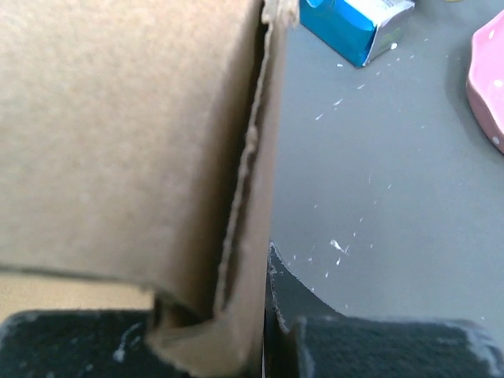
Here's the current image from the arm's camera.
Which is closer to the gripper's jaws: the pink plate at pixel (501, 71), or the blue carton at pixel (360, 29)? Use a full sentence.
Given the pink plate at pixel (501, 71) and the blue carton at pixel (360, 29), the closer one to the gripper is the blue carton.
